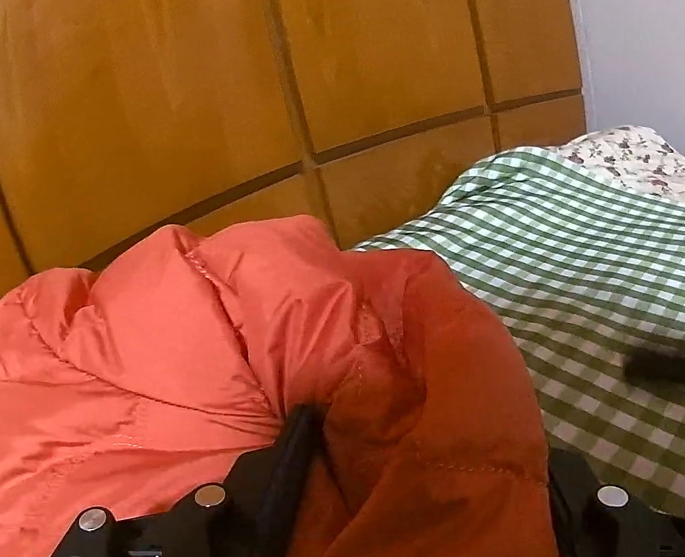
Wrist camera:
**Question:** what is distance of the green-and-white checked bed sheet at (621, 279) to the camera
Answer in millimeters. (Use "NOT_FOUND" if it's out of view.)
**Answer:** 399

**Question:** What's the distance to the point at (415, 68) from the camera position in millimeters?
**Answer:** 636

